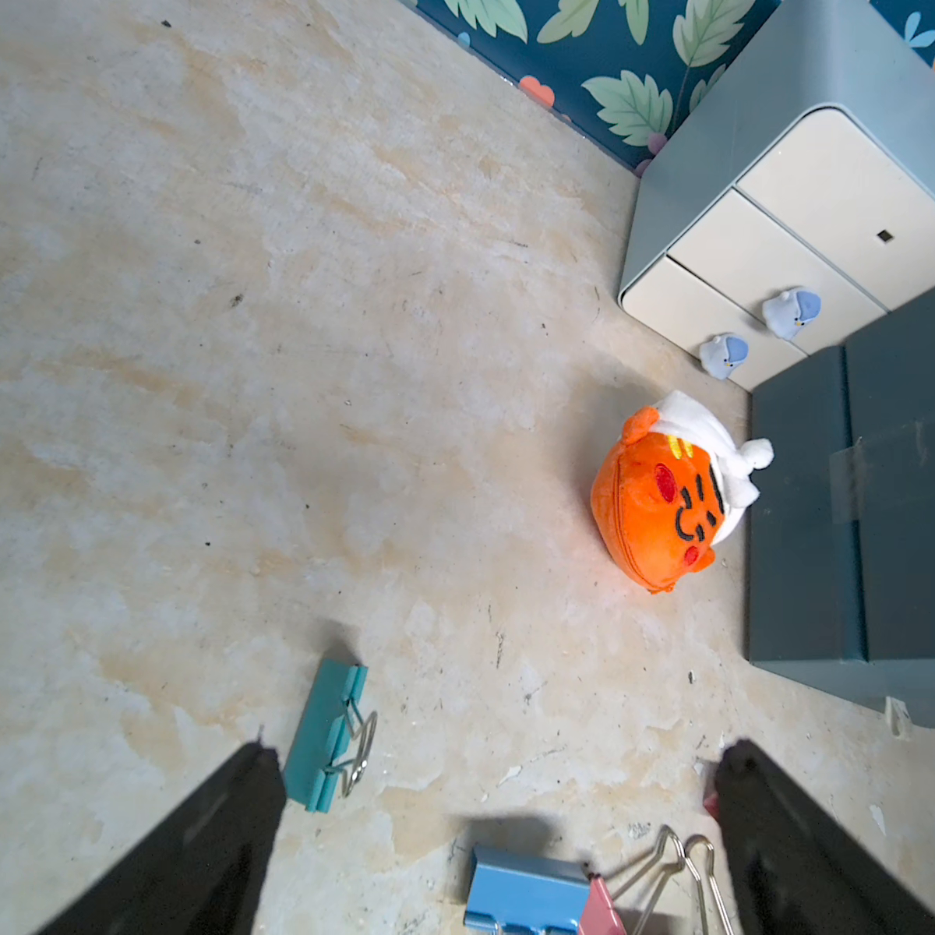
- Would reaching the drawer seen at column 825, row 180 require the gripper fingertips to move farther than 72 cm in a straight line?
Options: Yes | No
- No
- In the direction the gripper is pointing, would moving 10 cm take the fingertips beyond the blue binder clip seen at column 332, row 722?
Options: Yes | No
- Yes
- Would a leftward move of the gripper carry it toward the blue binder clip?
Options: No | Yes
- Yes
- Looking at the picture, is the blue binder clip down or up from the drawer seen at column 825, row 180? Just say which.
Options: up | down
- down
